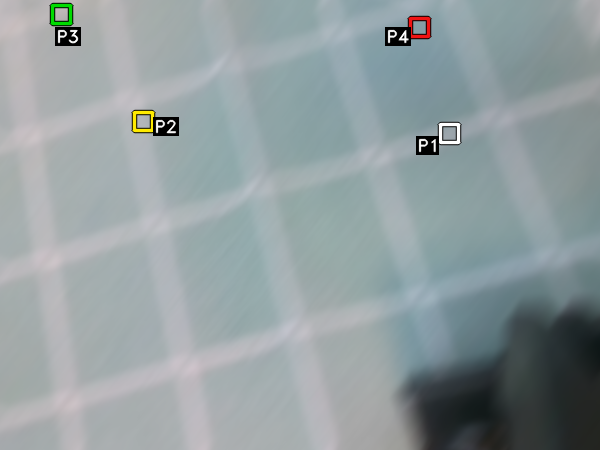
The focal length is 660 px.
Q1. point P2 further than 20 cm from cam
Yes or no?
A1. yes

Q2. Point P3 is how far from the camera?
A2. 30.5 cm

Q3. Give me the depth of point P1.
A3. 25.2 cm

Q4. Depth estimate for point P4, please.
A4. 27.1 cm

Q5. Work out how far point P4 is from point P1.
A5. 4.9 cm

